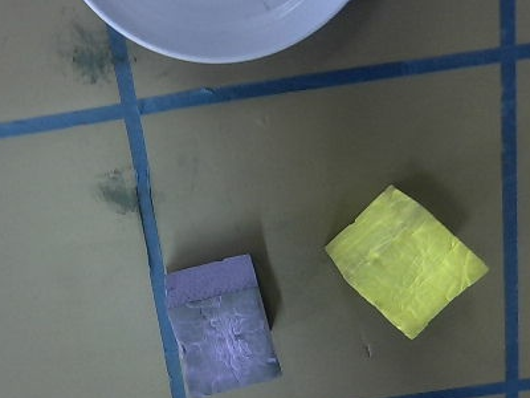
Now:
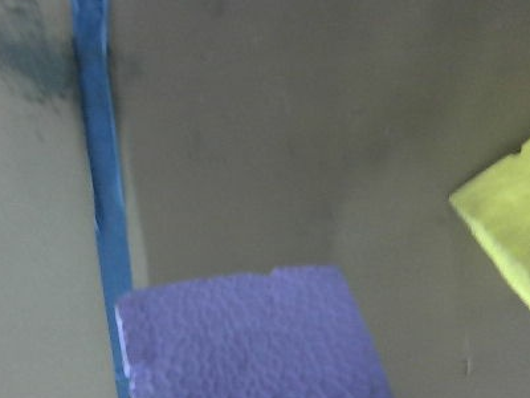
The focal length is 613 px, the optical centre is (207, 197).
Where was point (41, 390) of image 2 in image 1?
[129, 364]
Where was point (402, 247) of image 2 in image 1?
[306, 276]
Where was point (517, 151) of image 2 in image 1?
[352, 222]
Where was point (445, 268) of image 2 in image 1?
[335, 288]
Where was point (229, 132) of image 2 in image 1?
[207, 221]
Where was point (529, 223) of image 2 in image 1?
[347, 252]
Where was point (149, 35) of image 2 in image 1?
[166, 182]
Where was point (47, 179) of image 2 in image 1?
[128, 248]
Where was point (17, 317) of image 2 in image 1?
[116, 320]
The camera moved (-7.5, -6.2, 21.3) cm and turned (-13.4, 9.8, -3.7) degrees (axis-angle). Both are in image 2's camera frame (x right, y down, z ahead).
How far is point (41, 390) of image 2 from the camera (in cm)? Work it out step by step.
Match in image 1: (129, 364)
Lens distortion: small
Corrected for the turn = (129, 364) rotated by (13.4, -9.8, 3.7) degrees = (17, 211)
Shift in y = 211 − 390 = -179 px
Pixels from centre = 211 − 197 = 14 px
Depth = (focal length × move down − pixels from centre × move ahead) / shift = (613 × (-6.2) − 14 × 21.3) / (-179) = (-3800.6 − 298.2) / (-179) = -4098.8 / (-179) = 22.9 cm
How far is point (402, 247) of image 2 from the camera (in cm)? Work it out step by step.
Match in image 1: (306, 276)
Lens distortion: small
Corrected for the turn = (306, 276) rotated by (13.4, -9.8, 3.7) degrees = (199, 134)
Shift in x = 199 − 402 = -203 px
Pixels from centre = 199 − 207 = -8 px
Depth = (focal length × move right − pixels from centre × move ahead) / shift = (613 × (-7.5) − (-8) × 21.3) / (-203) = (-4597.5 − (-170.4)) / (-203) = -4427.1 / (-203) = 21.8 cm
